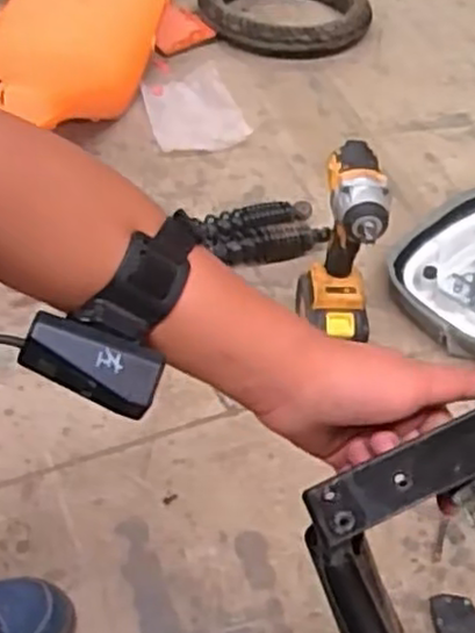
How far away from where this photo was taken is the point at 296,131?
138.3 centimetres

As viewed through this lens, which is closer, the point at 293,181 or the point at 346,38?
the point at 293,181

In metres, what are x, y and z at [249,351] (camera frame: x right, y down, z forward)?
(0.006, 0.019, 0.431)

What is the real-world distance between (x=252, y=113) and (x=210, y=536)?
33.83 inches

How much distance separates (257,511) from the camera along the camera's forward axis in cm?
84.8

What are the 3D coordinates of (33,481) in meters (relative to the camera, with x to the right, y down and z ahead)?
(-0.219, 0.177, 0.856)

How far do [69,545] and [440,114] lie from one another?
1.060m

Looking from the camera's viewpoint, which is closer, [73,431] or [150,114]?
[73,431]

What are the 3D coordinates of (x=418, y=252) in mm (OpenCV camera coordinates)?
(261, -92, 1133)

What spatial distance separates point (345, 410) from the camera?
0.434m

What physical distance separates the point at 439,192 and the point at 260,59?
0.512m

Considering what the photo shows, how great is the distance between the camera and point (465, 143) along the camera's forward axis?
1.418 meters

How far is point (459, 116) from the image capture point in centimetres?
147.0

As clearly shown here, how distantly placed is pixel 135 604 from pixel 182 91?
0.962m

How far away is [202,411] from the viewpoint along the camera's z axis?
937mm

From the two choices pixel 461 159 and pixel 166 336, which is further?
pixel 461 159

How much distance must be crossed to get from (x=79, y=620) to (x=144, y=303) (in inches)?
17.88

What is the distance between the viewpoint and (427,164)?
1365 millimetres

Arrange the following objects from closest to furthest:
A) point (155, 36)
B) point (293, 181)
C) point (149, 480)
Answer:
point (149, 480) < point (293, 181) < point (155, 36)

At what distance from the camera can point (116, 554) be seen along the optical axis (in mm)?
797

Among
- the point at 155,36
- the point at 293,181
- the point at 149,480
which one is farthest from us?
the point at 155,36

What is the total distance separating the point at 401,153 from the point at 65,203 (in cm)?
107.4

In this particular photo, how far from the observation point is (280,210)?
3.886ft
